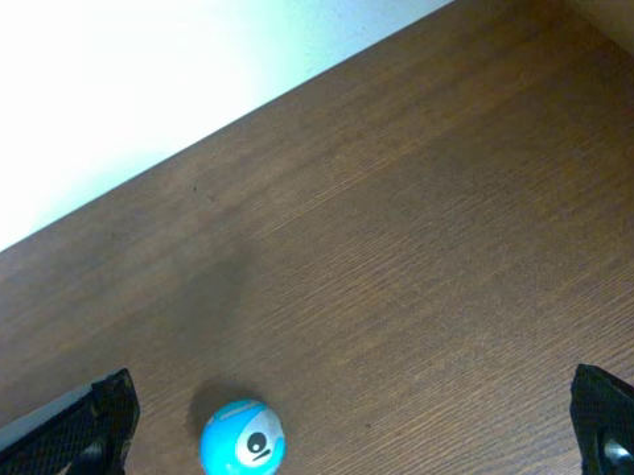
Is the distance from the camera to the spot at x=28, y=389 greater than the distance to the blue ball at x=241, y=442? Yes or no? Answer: Yes
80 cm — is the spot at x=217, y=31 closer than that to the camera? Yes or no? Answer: Yes
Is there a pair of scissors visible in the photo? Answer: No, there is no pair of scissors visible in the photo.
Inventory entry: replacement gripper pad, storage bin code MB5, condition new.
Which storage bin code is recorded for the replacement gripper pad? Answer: The recorded storage bin code is MB5.
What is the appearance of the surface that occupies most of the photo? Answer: Dark brown wood grain
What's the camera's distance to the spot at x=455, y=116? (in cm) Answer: 41.7
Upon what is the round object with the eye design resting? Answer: The round object with the eye design is resting on a brown wood-grain surface.
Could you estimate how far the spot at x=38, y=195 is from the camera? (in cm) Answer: 44.4
